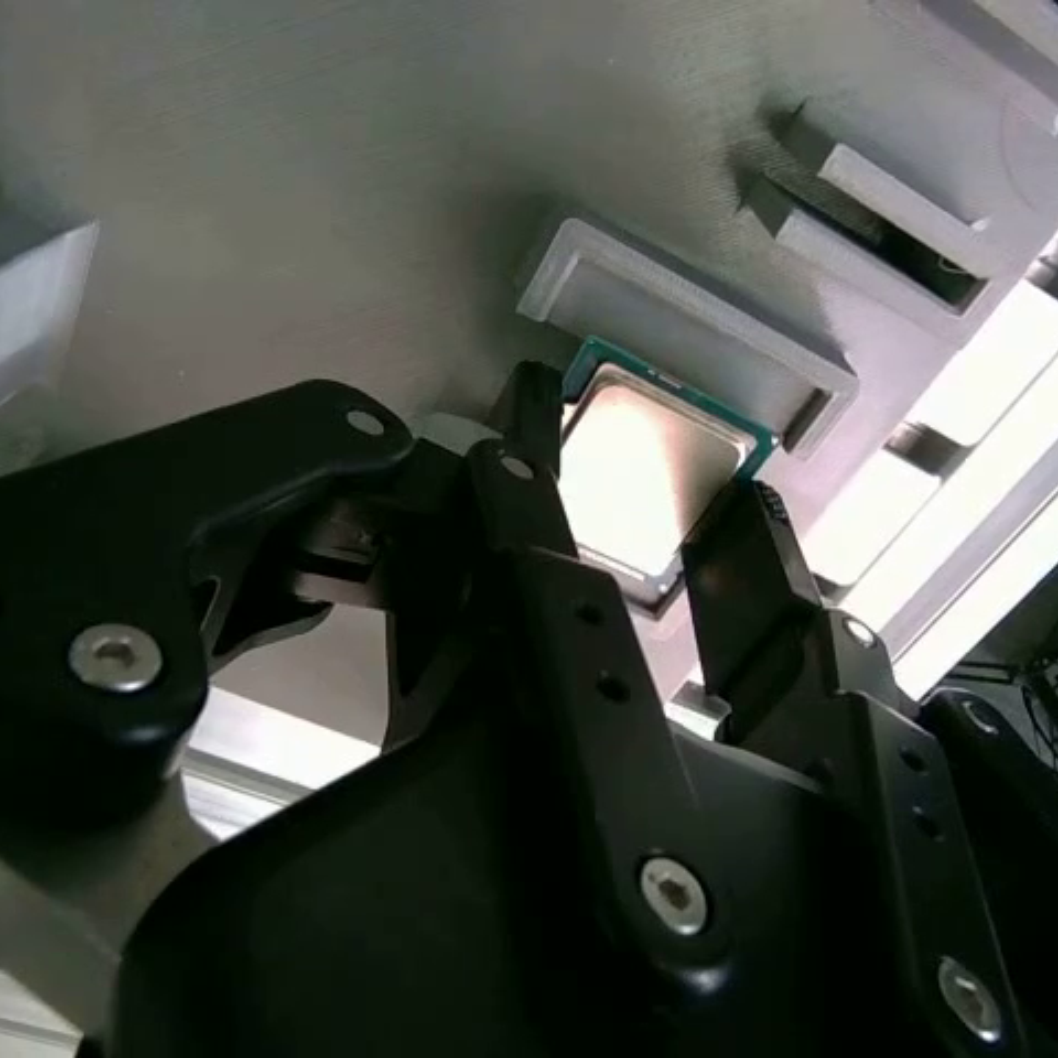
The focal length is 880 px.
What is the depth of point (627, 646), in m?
0.088
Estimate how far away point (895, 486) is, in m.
0.179
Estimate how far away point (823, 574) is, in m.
0.191
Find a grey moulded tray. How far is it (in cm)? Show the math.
Position in the image: (589, 281)
Opposite edges: (533, 253), (842, 413)
Apparent size = sqrt((842 - 533)**2 + (413 - 253)**2) = 348 px
Physical size ~ 5.9 cm
Distance = focal length * physical size / apparent size = 880 * 5.9 / 348 = 14.9 cm
